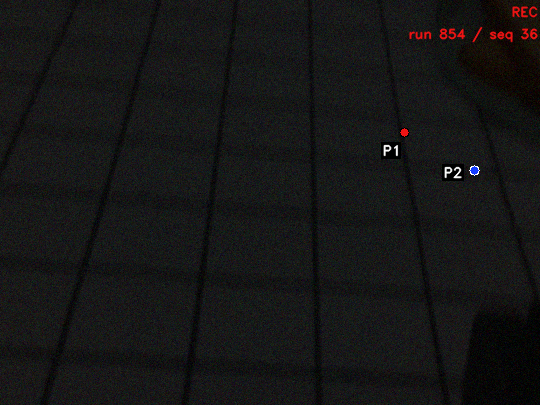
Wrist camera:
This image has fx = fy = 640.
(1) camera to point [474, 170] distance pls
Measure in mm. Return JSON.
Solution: {"result_mm": 323}
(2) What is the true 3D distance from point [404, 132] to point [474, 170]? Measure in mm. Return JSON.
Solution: {"result_mm": 41}
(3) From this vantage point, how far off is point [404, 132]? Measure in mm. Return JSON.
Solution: {"result_mm": 340}
